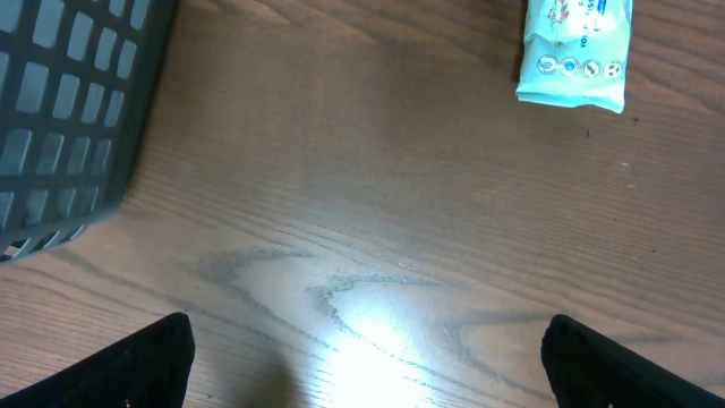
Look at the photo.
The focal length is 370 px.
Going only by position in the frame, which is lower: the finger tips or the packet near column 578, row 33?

The finger tips

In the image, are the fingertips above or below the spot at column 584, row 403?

Above

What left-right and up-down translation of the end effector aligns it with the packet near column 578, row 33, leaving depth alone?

Right: 15 cm and up: 7 cm

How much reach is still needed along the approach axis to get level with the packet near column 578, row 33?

21 cm

